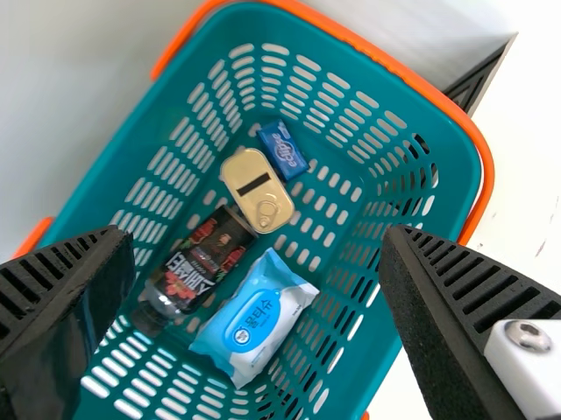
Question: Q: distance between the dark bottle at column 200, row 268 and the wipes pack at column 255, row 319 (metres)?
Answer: Approx. 0.085 metres

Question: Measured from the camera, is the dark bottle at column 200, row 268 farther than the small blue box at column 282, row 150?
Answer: No

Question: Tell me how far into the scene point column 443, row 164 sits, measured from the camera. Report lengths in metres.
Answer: Approx. 0.313 metres

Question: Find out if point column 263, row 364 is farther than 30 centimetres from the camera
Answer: Yes

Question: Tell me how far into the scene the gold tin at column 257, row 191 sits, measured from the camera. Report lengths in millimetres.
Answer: Approx. 405 millimetres

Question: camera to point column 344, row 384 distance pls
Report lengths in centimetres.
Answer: Approx. 26.6 centimetres

